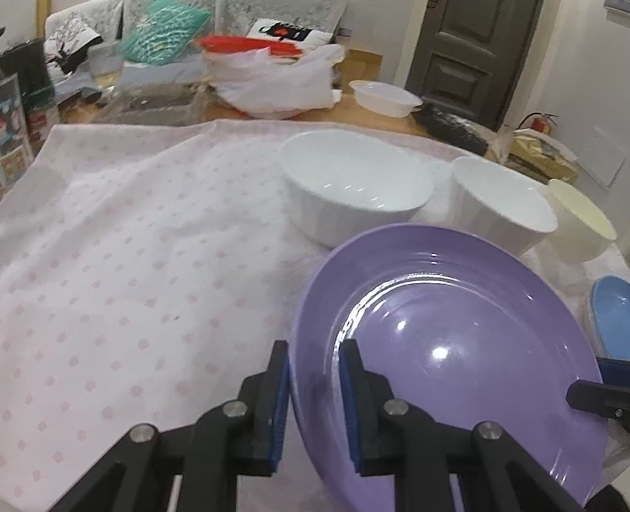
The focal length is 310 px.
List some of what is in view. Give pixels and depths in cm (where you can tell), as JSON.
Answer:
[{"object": "pink dotted cloth", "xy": [103, 250], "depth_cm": 20.0}, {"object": "shallow white dish", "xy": [388, 98]}, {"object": "large purple plate", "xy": [449, 356], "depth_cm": 15.8}]

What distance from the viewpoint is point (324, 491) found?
117 mm

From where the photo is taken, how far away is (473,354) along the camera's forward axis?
0.523 feet

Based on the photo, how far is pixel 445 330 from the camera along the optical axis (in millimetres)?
167

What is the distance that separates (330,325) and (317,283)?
0.072 feet

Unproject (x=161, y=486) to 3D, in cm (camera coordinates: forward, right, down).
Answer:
(5.6, -4.0, 5.9)

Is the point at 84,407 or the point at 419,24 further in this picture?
the point at 419,24

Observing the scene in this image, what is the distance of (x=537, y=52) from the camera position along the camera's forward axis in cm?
136.4

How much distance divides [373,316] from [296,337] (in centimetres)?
5.8

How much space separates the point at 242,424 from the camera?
73 mm

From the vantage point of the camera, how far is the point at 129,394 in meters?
0.134

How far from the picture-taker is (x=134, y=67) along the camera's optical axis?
1.119 meters

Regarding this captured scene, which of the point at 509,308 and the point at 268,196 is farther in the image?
the point at 268,196

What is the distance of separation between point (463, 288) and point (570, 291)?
7.87 inches

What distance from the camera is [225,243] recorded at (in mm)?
226

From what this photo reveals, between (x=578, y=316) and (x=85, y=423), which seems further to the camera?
(x=578, y=316)

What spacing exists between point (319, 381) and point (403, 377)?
0.049 meters

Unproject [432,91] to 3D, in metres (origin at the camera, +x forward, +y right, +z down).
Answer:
(1.812, 0.801, -1.140)
